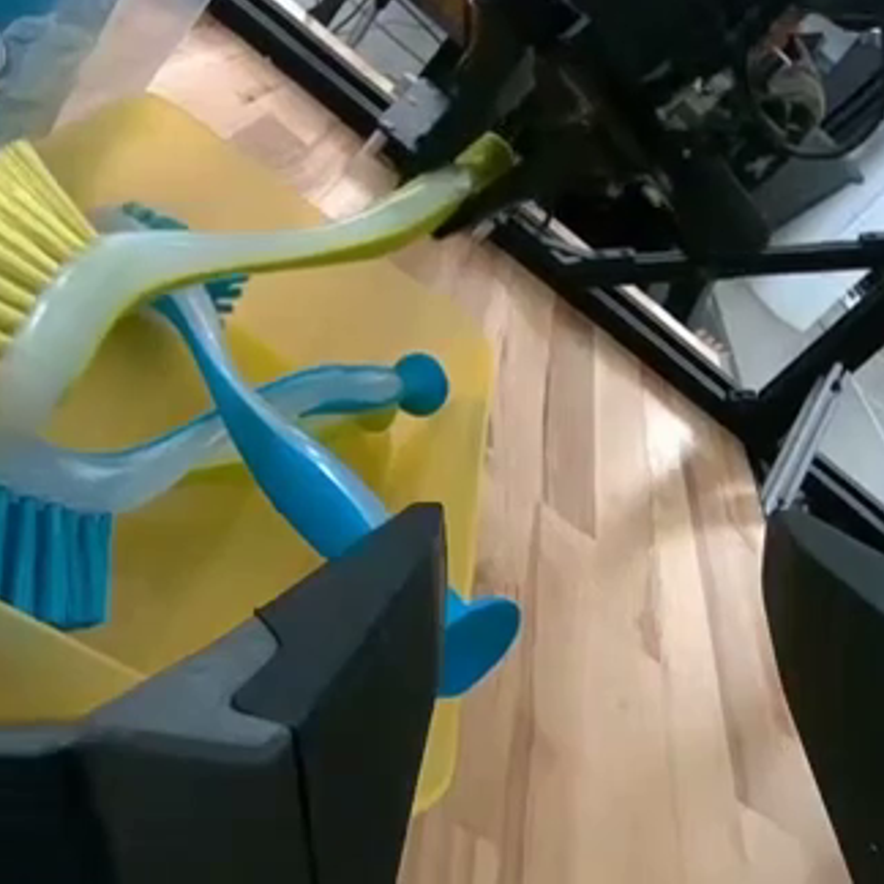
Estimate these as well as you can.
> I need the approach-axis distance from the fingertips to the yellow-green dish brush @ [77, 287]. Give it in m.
0.108
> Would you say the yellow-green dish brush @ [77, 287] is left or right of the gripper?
left
